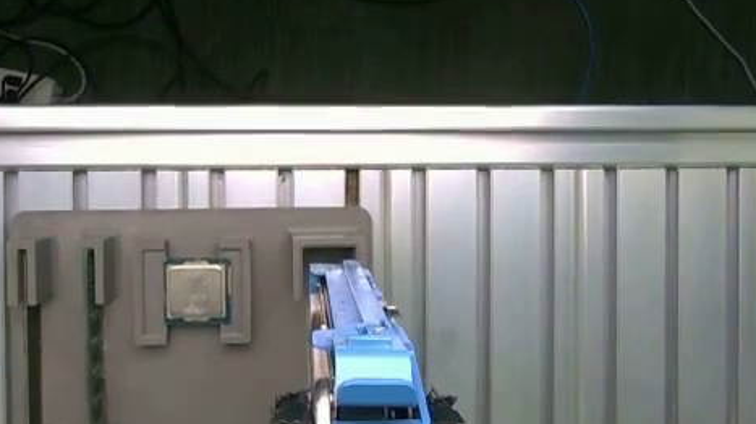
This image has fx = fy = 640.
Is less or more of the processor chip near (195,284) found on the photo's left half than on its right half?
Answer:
More
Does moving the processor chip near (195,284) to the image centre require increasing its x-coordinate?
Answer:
Yes
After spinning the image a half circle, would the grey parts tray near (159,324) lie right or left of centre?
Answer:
Right
